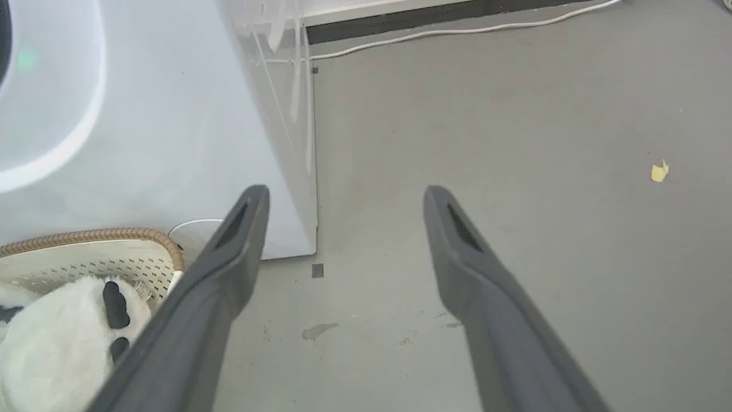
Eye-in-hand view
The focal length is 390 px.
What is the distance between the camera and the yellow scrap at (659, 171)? 612 mm
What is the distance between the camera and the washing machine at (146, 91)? 300 mm
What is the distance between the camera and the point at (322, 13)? 786 mm
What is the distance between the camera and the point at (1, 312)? 424 mm
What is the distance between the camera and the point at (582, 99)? 694 mm
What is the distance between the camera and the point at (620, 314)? 507 mm
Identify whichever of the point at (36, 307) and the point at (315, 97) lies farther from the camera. the point at (315, 97)
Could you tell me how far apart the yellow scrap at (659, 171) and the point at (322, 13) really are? 655 mm
